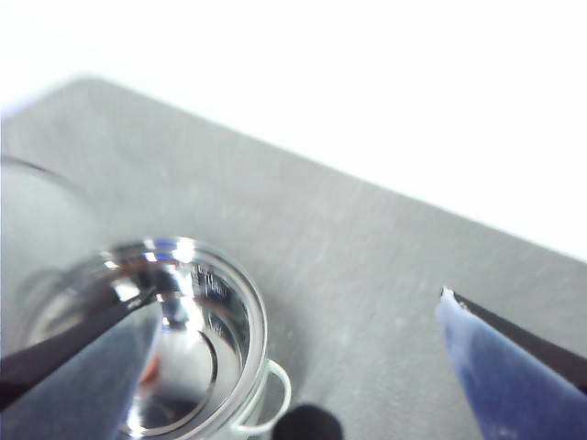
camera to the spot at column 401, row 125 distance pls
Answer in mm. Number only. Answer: 703
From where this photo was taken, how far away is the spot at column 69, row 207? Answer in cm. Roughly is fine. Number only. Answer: 66
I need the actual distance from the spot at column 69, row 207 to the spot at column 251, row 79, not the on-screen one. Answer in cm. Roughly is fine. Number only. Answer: 38
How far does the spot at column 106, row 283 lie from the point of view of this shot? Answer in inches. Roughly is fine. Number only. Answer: 18
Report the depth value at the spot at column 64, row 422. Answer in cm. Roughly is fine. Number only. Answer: 8
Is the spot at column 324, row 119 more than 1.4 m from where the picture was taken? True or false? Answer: False
